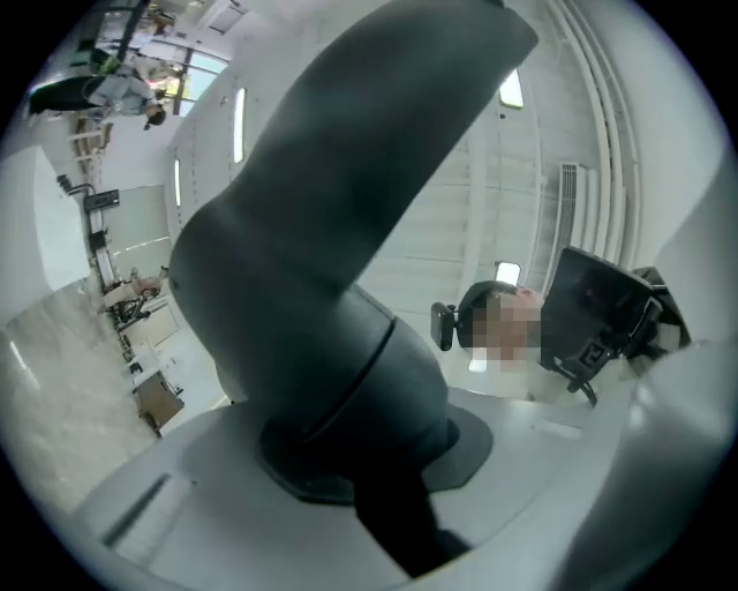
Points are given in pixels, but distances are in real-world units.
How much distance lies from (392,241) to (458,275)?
2.479 feet

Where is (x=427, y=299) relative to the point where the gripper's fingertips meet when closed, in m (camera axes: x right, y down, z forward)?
(0.643, 0.016, 1.736)

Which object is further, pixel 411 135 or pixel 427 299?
pixel 427 299

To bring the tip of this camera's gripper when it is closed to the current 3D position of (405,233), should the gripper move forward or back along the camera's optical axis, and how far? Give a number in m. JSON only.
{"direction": "forward", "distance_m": 1.577}

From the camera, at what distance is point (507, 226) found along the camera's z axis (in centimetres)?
129.3

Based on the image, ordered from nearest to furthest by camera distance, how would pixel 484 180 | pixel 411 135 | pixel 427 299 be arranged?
1. pixel 411 135
2. pixel 484 180
3. pixel 427 299

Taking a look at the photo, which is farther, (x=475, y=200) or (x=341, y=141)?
(x=475, y=200)

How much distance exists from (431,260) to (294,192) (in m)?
1.76

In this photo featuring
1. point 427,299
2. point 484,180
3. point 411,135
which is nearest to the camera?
point 411,135

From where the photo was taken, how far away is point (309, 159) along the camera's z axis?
0.263 feet

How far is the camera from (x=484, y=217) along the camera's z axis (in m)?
1.35

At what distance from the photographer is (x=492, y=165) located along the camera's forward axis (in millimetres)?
1145

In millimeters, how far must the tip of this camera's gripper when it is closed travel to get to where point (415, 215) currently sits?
1742

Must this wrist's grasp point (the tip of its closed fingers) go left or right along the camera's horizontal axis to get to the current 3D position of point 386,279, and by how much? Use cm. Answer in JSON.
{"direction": "right", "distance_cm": 20.8}

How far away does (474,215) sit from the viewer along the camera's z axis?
1.38 metres

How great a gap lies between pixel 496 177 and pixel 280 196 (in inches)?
74.69

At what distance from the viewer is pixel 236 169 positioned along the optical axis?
209.4cm

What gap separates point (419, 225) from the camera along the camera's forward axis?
1.61 meters

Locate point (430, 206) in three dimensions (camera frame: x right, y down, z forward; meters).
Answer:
(0.596, -0.826, 1.496)

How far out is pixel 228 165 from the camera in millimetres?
2114

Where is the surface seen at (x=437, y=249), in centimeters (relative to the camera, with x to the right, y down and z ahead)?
(69.0, -42.8, 162.4)

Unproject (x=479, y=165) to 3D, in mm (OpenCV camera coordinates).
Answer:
(999, -1146, 1196)

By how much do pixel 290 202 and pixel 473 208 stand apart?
5.850 feet

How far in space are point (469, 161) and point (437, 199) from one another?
1.559 feet

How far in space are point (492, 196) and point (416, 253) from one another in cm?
90.7

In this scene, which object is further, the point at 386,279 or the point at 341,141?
the point at 386,279

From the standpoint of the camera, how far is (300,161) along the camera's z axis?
0.08 meters
